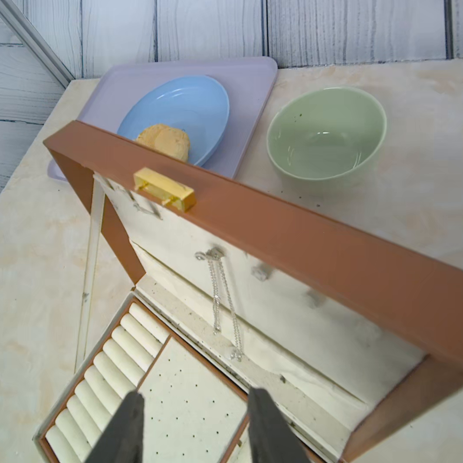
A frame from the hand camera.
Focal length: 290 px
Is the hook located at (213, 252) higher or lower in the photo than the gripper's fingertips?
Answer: Higher.
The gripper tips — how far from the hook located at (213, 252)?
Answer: Approx. 7.9 cm.
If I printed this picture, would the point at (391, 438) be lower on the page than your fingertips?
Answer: Yes.
